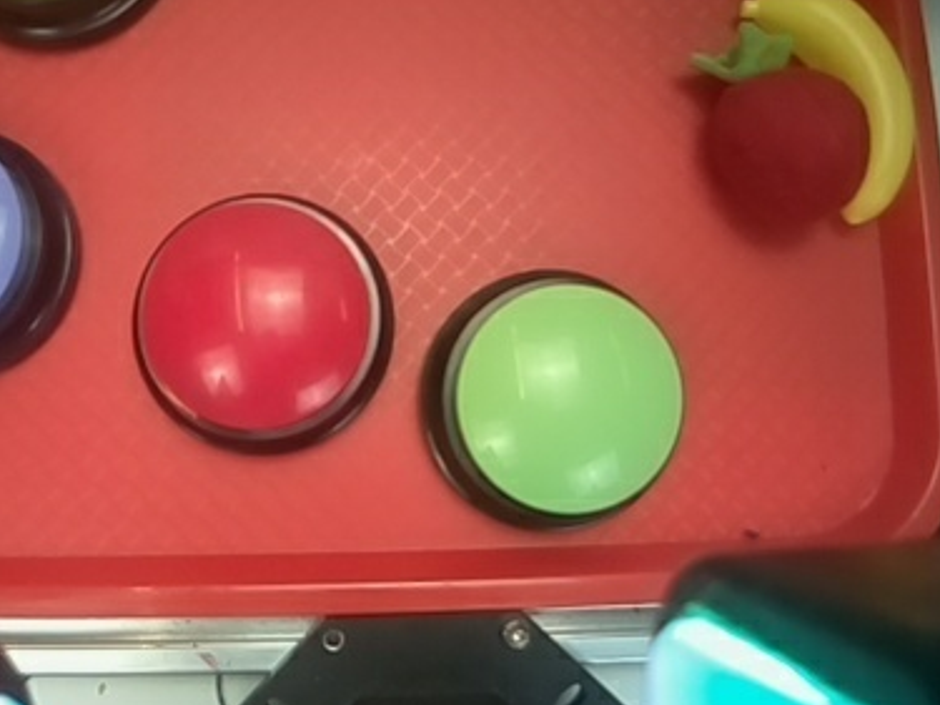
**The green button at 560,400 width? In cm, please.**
~7.6 centimetres

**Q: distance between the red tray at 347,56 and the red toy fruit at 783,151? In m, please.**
~0.151 metres

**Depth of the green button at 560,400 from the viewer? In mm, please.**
~253 millimetres

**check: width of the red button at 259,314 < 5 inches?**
yes

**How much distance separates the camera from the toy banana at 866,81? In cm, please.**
~26.6 centimetres

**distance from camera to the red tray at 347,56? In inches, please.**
~11.6 inches

